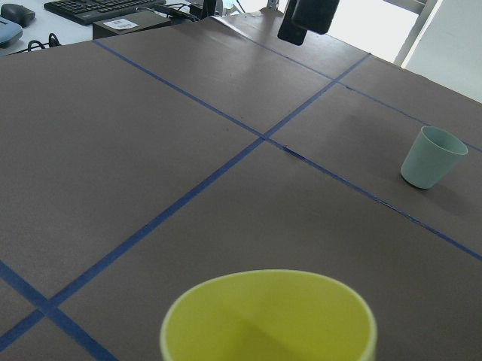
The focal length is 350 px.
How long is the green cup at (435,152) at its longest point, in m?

Looks like 0.102 m.

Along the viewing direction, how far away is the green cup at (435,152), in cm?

Roughly 53.8 cm from the viewpoint.

